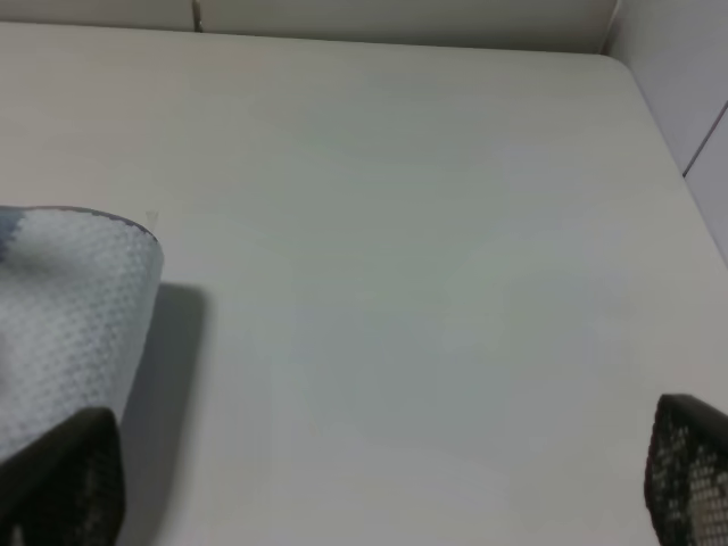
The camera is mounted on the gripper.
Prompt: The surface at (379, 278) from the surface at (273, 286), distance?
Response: 2.9 inches

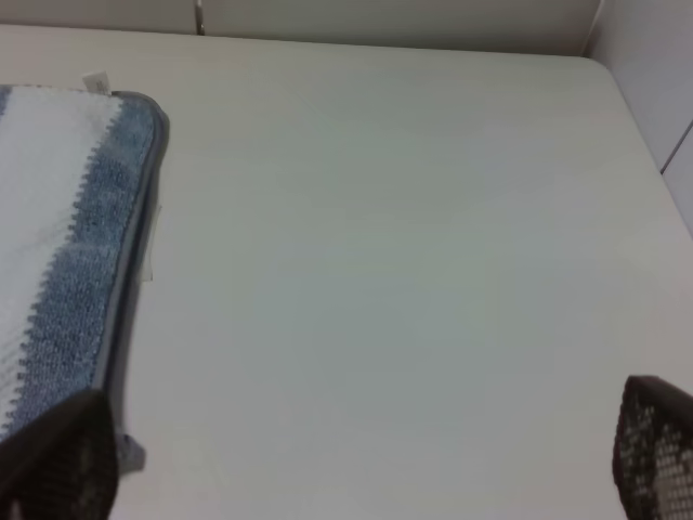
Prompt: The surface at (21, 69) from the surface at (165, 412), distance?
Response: 15.0 inches

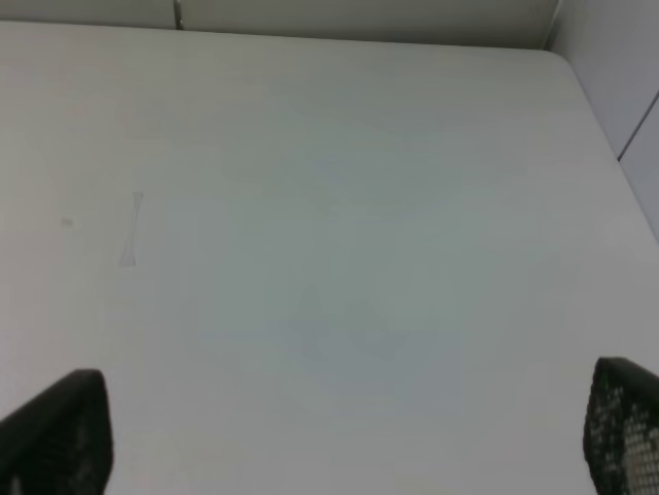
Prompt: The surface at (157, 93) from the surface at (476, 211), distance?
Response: 12.4 inches

